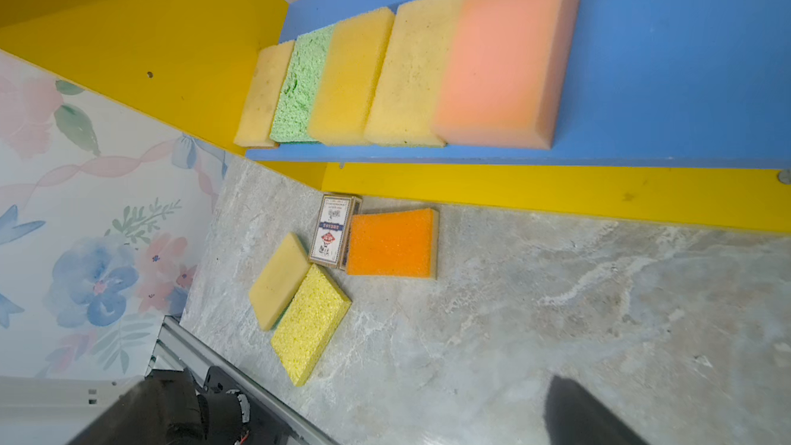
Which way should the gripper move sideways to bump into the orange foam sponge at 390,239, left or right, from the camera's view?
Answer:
right
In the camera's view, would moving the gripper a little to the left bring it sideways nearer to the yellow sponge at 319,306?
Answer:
yes
